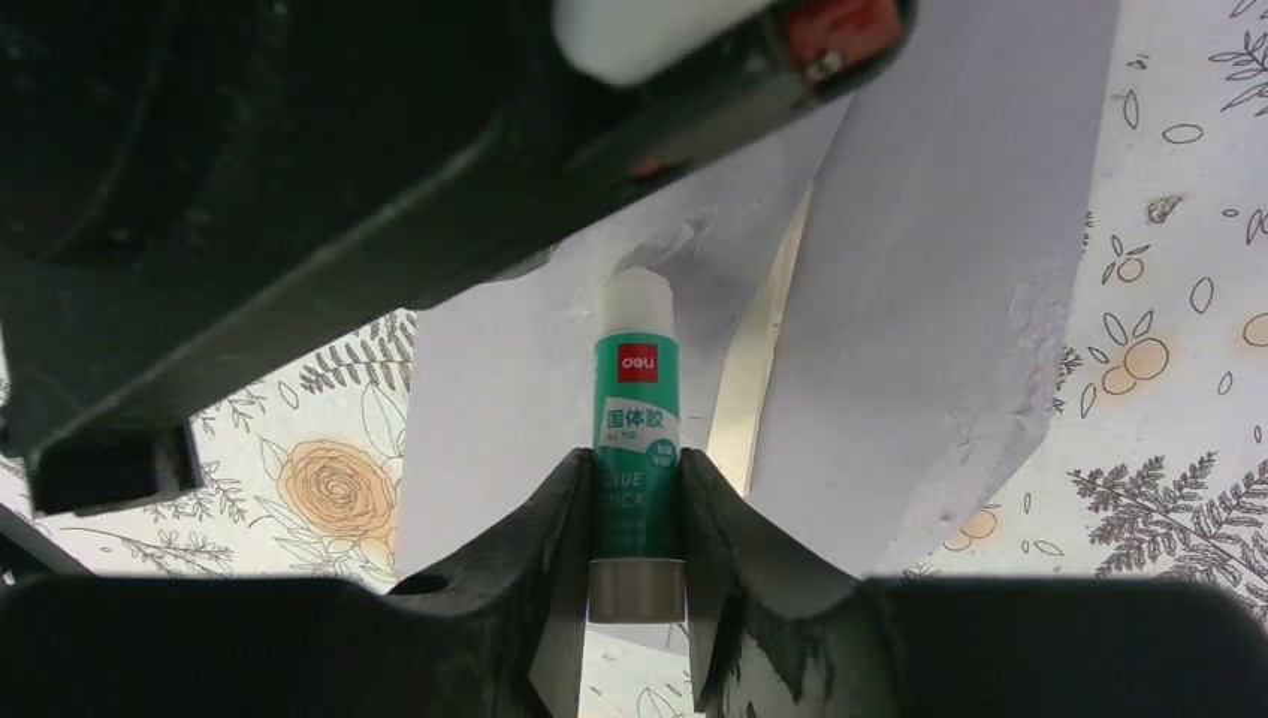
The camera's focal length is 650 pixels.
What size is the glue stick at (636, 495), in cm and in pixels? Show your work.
Real size ≈ 7.5 cm
Edges: (636, 268), (636, 623)
Size in the image = 623 − 268 = 355 px
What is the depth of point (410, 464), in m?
0.197
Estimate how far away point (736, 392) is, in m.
0.173
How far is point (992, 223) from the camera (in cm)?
14.6
